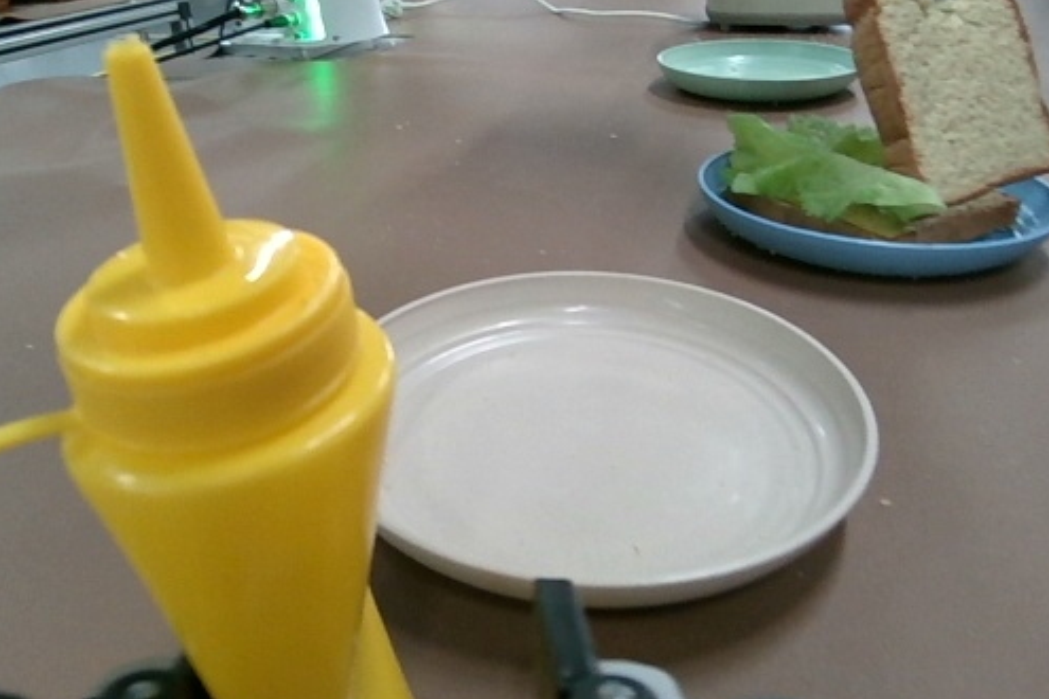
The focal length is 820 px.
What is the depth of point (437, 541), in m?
0.253
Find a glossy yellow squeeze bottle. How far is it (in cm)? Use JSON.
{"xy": [227, 369], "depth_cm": 8.1}
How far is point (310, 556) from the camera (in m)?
0.091
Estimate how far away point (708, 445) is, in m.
0.304
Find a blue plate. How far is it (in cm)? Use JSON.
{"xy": [1041, 217], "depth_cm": 45.1}
